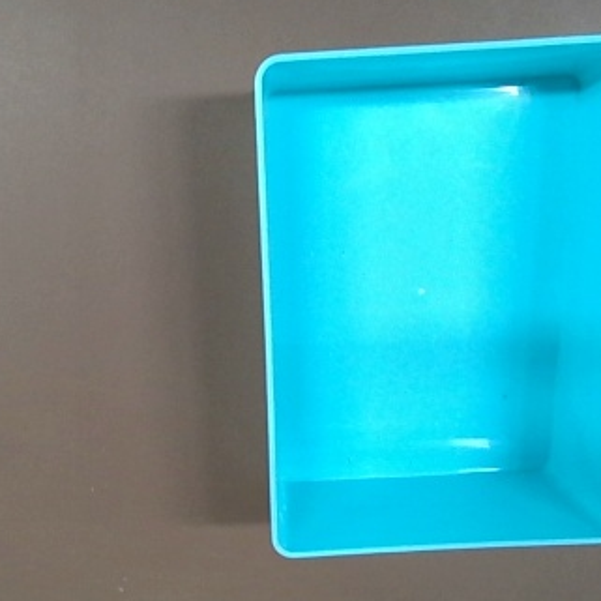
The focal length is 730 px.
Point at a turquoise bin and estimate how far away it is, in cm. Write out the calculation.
Location: (594, 289)
Edges: (467, 43), (486, 548)
Apparent size = √((486 − 467)² + (548 − 43)²) = 505 px
Real size ≈ 32.3 cm
Distance = focal length × real size / apparent size = 730 × 32.3 / 505 = 46.7 cm
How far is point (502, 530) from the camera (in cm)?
50.6
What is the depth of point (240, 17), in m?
0.50
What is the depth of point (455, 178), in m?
0.53
